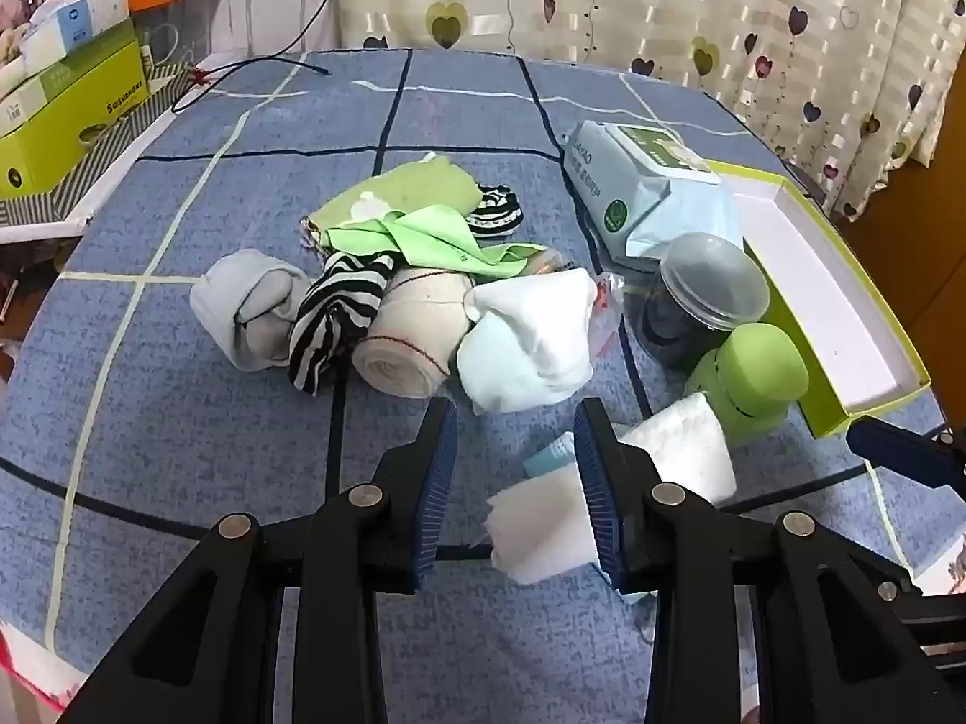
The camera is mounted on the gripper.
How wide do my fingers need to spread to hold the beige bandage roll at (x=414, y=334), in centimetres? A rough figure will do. ~4 centimetres
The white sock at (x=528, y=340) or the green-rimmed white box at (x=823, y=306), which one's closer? the white sock
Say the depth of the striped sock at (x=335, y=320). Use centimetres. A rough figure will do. ~18 centimetres
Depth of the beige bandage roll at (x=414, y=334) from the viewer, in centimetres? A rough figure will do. ~20 centimetres
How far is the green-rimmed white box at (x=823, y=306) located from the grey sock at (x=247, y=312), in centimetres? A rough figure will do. ~43 centimetres
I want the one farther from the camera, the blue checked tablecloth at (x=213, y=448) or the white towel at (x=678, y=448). the blue checked tablecloth
